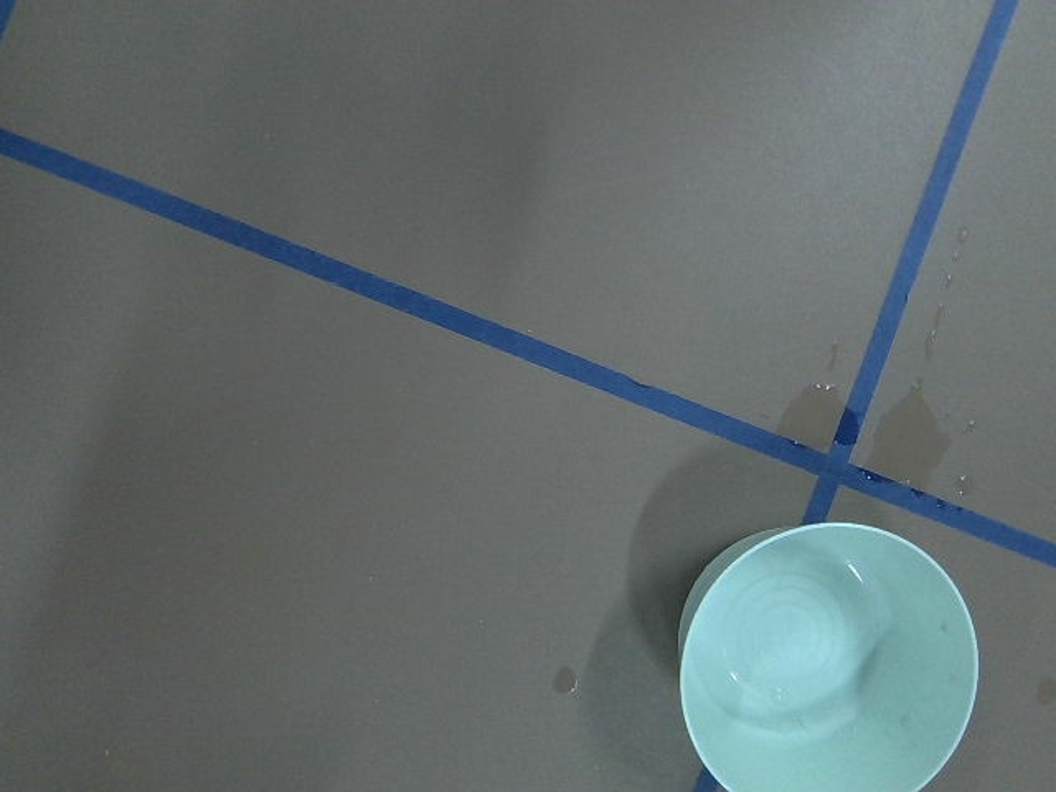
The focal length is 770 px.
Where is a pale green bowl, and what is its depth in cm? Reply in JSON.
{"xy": [830, 659], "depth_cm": 33.6}
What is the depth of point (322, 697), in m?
0.331
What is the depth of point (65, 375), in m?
0.320
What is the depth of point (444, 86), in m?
0.323
